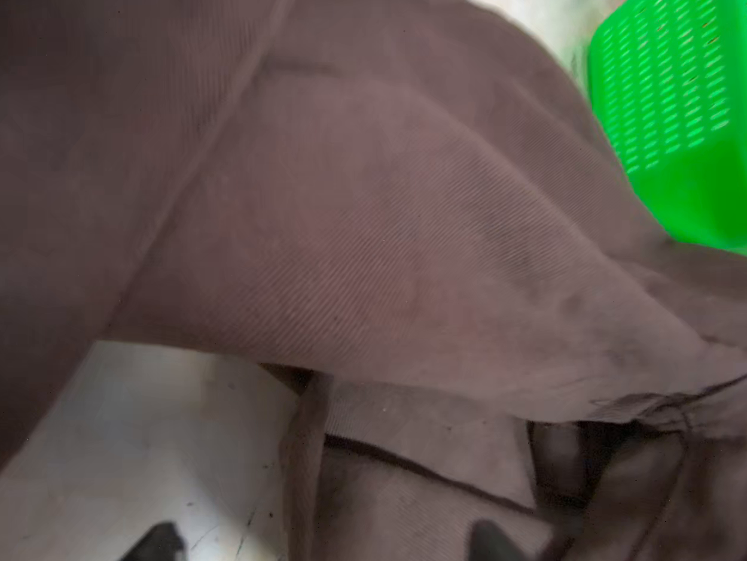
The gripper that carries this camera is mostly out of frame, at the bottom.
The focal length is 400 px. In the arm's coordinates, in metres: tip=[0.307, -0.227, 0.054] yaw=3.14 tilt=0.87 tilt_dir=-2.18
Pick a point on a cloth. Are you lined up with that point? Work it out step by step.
Cloth: pixel (280, 161)
Where the gripper would land if lowered straight down: (246, 508)
Gap right in the picture ~ -0.015 m, ignoring height (the point only appears right of the landing spot because of the viewpoint)
Gap up in the picture ~ 0.085 m
Picture right, in the arm's axes = (cos(yaw), sin(yaw)) = (cos(3.14), sin(3.14)) = (-1.000, 0.002)
Picture up, in the arm's axes = (-sin(yaw), cos(yaw)) = (-0.002, -1.000)
Move = gap right * picture right + gap up * picture up = -0.015 * (-1.000, 0.002) + 0.085 * (-0.002, -1.000) = (0.015, -0.085) m
Goal = tip + move = (0.307, -0.227) + (0.015, -0.085) = (0.322, -0.312) m
Distance to move = sqrt(0.015**2 + (-0.085)**2) = 0.086 m
Lined up (within 0.02 m)? 0.086 >= 0.02, so no
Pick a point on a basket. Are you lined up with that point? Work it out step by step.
Basket: pixel (707, 101)
Where the gripper would land if lowered straight down: (246, 508)
Gap right in the picture ~ 0.259 m
Gap up in the picture ~ 0.198 m
Picture right, in the arm's axes = (cos(yaw), sin(yaw)) = (cos(3.14), sin(3.14)) = (-1.000, 0.002)
Picture up, in the arm's axes = (-sin(yaw), cos(yaw)) = (-0.002, -1.000)
Move = gap right * picture right + gap up * picture up = 0.259 * (-1.000, 0.002) + 0.198 * (-0.002, -1.000) = (-0.259, -0.197) m
Goal = tip + move = (0.307, -0.227) + (-0.259, -0.197) = (0.048, -0.424) m
Distance to move = sqrt((-0.259)**2 + (-0.197)**2) = 0.325 m
Lined up (within 0.02 m)? 0.325 >= 0.02, so no
